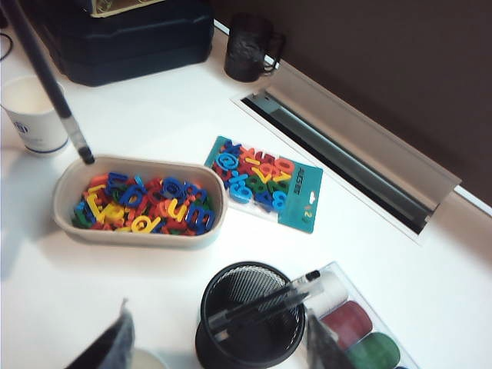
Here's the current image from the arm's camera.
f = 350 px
From the viewpoint of this photo, the letter tray @ (65, 203) is 395 mm away.
Ignoring sideways offset, the pen container @ (250, 315) is ahead of the fingertips along the gripper's pointing direction by 153 mm.
Compared with the jaws, the letter tray @ (65, 203) is off to the left.
